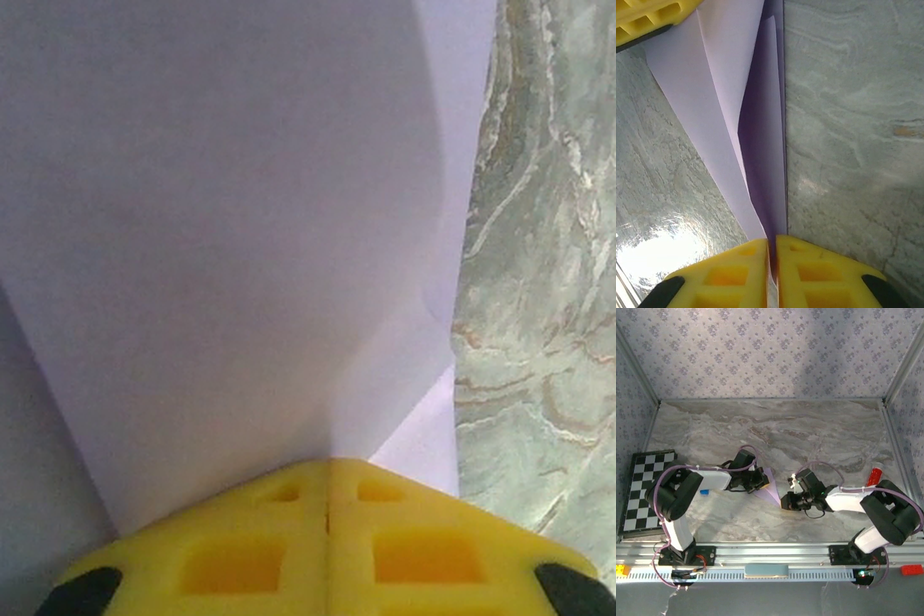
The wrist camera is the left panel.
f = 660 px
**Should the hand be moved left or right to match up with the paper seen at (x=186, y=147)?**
left

